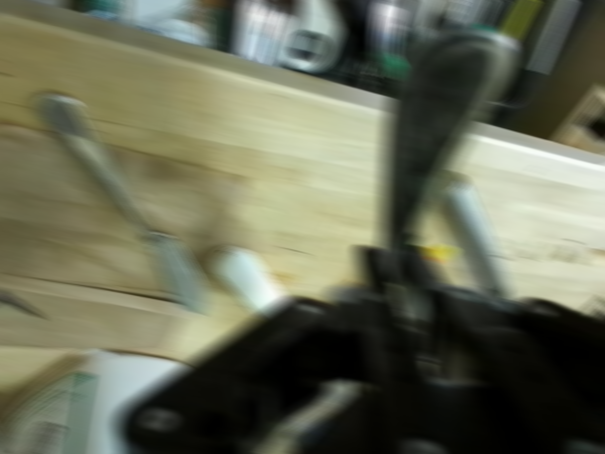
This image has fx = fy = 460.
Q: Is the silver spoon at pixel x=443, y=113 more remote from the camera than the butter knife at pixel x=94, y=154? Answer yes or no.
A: No
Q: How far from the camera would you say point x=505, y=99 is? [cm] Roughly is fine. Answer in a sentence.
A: Point x=505, y=99 sits about 46 centimeters away.
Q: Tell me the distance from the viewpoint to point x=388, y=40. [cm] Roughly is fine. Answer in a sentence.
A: Its depth is about 42 centimeters.
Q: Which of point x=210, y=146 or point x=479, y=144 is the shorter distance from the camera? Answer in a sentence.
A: The closer one is point x=210, y=146.
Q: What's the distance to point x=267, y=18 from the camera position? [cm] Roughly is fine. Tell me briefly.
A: Around 40 centimeters.
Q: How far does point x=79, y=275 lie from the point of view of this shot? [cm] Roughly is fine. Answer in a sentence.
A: It's roughly 33 centimeters from the lens.
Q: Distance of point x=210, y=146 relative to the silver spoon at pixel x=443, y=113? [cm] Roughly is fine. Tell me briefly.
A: approx 19 centimeters
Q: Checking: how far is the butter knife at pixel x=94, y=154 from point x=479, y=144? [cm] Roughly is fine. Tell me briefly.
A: About 26 centimeters.
